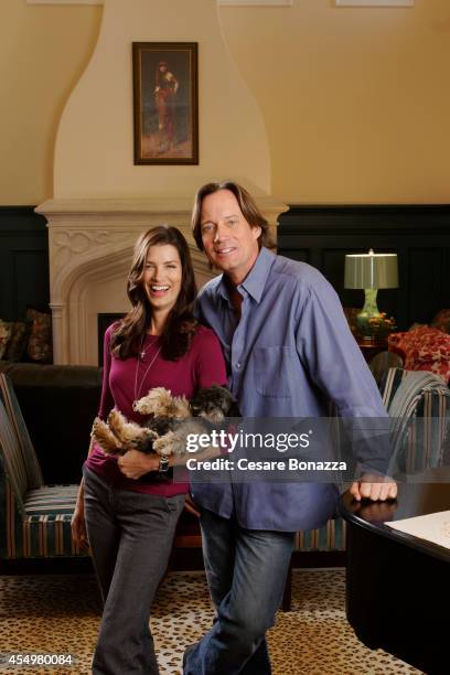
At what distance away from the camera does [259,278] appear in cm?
196

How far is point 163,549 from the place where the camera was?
1.97m

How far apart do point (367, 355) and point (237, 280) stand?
14.6ft

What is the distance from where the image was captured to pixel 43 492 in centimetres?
334

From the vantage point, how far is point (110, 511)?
1.98 m

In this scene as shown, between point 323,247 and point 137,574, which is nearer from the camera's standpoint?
point 137,574

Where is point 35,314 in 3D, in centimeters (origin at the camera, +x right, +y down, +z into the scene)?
(-162, -19, 713)

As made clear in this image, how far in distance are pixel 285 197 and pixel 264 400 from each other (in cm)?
562

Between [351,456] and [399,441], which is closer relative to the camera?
[351,456]

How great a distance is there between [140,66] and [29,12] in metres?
1.11

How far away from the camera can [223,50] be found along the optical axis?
22.7 ft

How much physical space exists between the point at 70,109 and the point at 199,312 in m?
5.22

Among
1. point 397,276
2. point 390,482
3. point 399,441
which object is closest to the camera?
point 390,482

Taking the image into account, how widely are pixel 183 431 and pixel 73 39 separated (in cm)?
606

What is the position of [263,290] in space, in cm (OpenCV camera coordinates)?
(9, -11, 196)

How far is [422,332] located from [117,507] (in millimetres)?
2673

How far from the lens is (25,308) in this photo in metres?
7.39

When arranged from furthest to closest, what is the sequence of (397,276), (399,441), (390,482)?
(397,276)
(399,441)
(390,482)

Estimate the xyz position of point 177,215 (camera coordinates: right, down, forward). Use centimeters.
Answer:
(-40, -101, 687)

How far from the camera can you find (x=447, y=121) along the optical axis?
7344 millimetres

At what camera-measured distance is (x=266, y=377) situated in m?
1.90

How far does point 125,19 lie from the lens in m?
6.88

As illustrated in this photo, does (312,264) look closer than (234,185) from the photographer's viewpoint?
No
